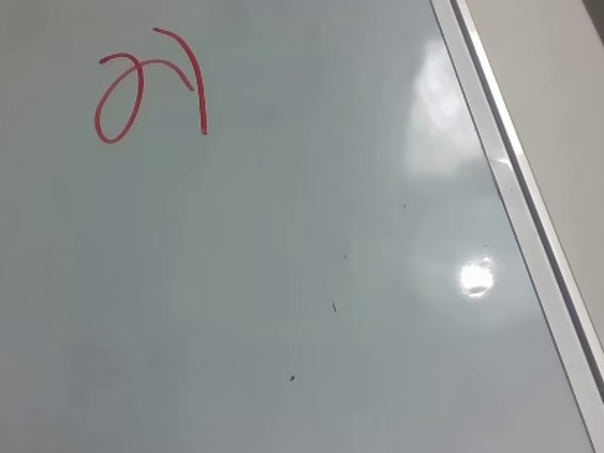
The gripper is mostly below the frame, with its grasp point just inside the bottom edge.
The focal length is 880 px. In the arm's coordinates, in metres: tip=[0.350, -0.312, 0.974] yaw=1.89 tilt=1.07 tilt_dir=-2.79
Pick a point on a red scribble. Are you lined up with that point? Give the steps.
Red scribble: at (141, 87)
Going straight down, the gripper lands: below the picture
Error right in the picture ≈ -0.063 m
Error up in the picture ≈ 0.284 m
Picture right, in the arm's axes = (cos(yaw), sin(yaw)) = (cos(1.89), sin(1.89)) = (-0.314, 0.949)
Picture up, in the arm's axes = (-sin(yaw), cos(yaw)) = (-0.949, -0.314)
Move = error right * picture right + error up * picture up = -0.063 * (-0.314, 0.949) + 0.284 * (-0.949, -0.314) = (-0.250, -0.149) m
Target = tip + move = (0.350, -0.312) + (-0.250, -0.149) = (0.100, -0.461) m
Distance to move = sqrt((-0.250)^2 + (-0.149)^2) = 0.291 m
Lined up (within 0.02 m)? 0.291 >= 0.02, so no
